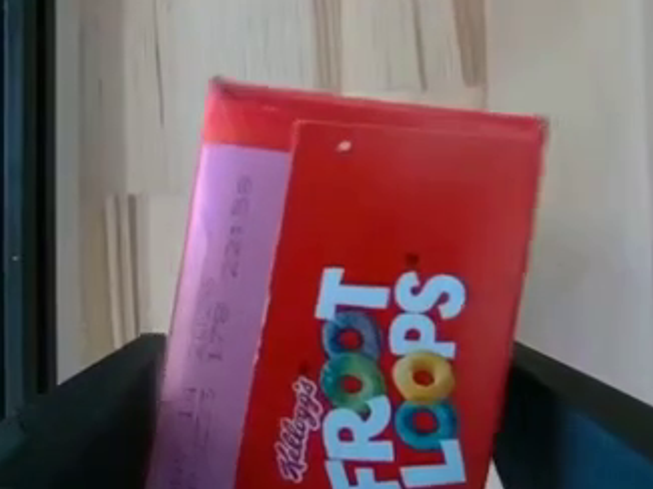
Operator: whats the distance to the red box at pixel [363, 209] from the gripper fingers
Answer in cm. Tell me briefly.
Robot: roughly 3.8 cm
